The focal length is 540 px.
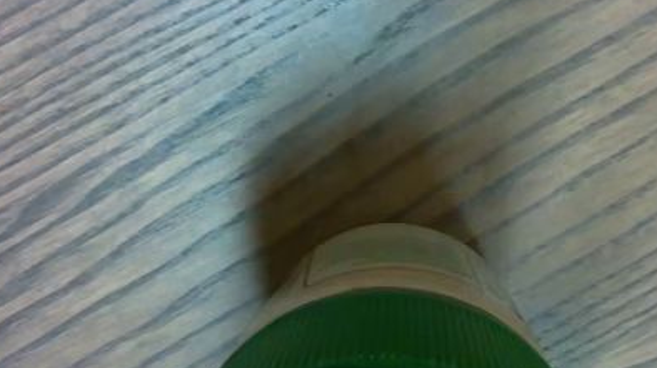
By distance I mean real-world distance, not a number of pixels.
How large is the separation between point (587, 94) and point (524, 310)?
0.207ft

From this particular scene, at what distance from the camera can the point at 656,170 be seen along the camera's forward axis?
14.1cm

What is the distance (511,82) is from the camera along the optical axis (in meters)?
0.140

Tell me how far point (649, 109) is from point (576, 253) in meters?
0.044

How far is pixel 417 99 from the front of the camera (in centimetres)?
14.3

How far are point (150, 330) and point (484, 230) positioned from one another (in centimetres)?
9.8

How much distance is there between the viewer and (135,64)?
0.147m

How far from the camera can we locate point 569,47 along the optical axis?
0.138 metres

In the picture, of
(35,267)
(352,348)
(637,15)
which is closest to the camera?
(352,348)

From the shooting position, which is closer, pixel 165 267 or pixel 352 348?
pixel 352 348

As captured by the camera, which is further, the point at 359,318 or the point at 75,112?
the point at 75,112

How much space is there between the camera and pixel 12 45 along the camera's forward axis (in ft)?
0.486

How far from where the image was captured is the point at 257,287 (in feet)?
0.503

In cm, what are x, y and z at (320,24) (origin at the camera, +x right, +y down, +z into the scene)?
(-0.1, -4.0, 14.2)

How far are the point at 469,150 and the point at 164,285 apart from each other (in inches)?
3.61

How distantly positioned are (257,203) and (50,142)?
2.16 inches

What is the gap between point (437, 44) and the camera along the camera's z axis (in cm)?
14.0

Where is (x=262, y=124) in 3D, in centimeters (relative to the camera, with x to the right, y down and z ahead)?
(-1.7, -1.5, 14.7)

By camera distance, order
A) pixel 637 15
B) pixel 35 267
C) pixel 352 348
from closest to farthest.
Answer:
1. pixel 352 348
2. pixel 637 15
3. pixel 35 267

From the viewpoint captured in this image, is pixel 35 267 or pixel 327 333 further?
pixel 35 267

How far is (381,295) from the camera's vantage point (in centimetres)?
8.2

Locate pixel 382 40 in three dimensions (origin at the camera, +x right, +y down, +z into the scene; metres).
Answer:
(0.014, -0.037, 0.141)

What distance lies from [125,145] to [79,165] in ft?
0.044
